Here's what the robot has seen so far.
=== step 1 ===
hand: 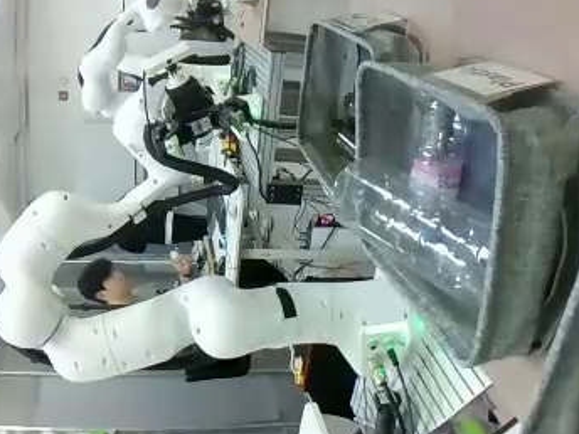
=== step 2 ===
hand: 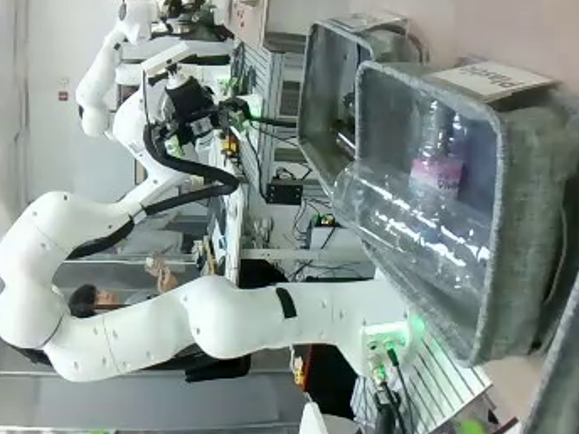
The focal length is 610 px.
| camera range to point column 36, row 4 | 17.4 ft |
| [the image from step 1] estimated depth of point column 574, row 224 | 1.5 ft |
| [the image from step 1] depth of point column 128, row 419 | 13.0 ft |
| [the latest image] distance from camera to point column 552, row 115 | 1.4 ft |
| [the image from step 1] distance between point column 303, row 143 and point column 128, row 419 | 11.5 ft |
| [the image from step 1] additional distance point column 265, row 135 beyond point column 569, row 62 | 6.4 ft |
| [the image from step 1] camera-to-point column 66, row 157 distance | 19.1 ft |
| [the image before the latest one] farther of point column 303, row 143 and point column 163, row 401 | point column 163, row 401 |
